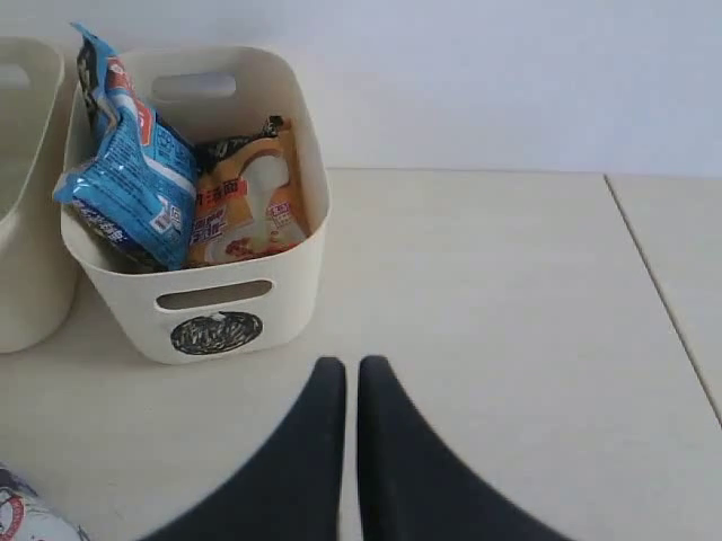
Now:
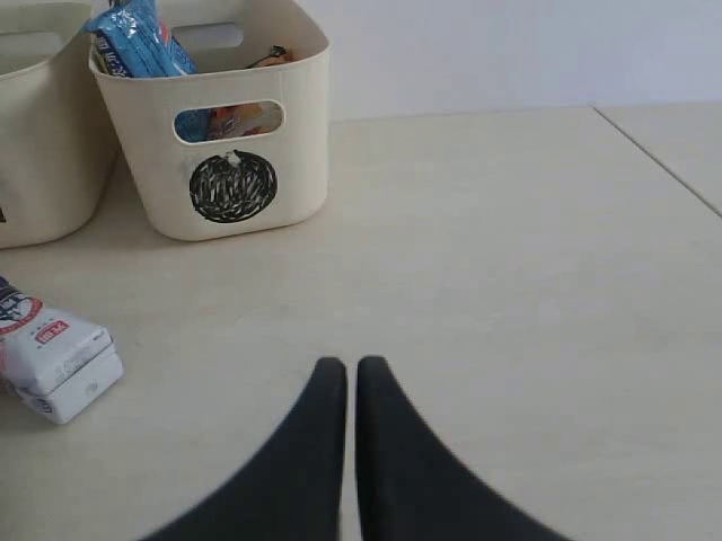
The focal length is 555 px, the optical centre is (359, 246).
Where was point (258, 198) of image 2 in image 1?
[242, 337]
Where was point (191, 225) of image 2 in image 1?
[172, 356]
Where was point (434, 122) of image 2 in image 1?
[436, 184]
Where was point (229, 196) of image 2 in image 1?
[212, 339]
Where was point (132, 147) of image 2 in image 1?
[110, 306]
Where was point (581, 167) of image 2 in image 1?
[576, 281]
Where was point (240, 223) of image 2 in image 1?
[223, 353]
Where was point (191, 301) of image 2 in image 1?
[169, 454]
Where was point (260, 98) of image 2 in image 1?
[248, 279]
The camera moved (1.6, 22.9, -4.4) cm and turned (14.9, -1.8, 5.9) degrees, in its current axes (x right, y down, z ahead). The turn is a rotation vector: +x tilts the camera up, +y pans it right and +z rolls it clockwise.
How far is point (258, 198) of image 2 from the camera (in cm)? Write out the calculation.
Match in image 1: (242, 337)
Lens distortion: small
Without the rotation = (242, 337) rotated by (-14.9, 1.8, -5.9) degrees = (270, 506)
Parallax in y = 506 − 198 = 308 px
Pixels from centre = 506 − 246 = 260 px
Depth = (focal length × move down − pixels from centre × move ahead) / parallax = (555 × 22.9 − 260 × (-4.4)) / 308 = (12709.5 − (-1144)) / 308 = 13853.5 / 308 = 45.0 cm
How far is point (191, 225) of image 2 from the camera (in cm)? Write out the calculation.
Match in image 1: (172, 356)
Lens distortion: small
Without the rotation = (172, 356) rotated by (-14.9, 1.8, -5.9) degrees = (195, 536)
Parallax in y = 536 − 225 = 311 px
Pixels from centre = 536 − 246 = 290 px
Depth = (focal length × move down − pixels from centre × move ahead) / parallax = (555 × 22.9 − 290 × (-4.4)) / 311 = (12709.5 − (-1276)) / 311 = 13985.5 / 311 = 45.0 cm
